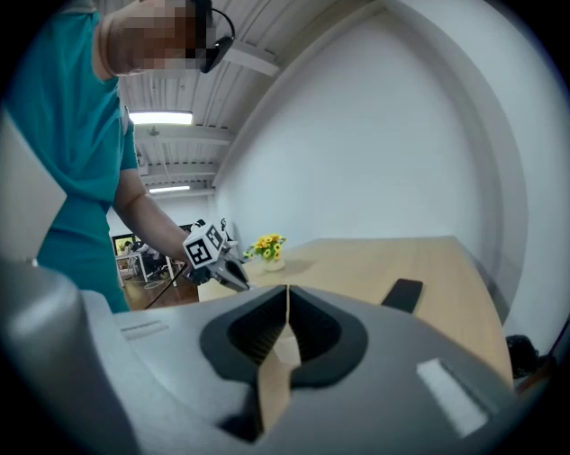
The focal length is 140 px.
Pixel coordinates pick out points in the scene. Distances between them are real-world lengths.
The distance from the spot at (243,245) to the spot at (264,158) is 1.86 meters.
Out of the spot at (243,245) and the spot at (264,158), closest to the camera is the spot at (264,158).
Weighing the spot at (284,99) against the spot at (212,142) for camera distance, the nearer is the spot at (284,99).
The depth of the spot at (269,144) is 1.49 meters.
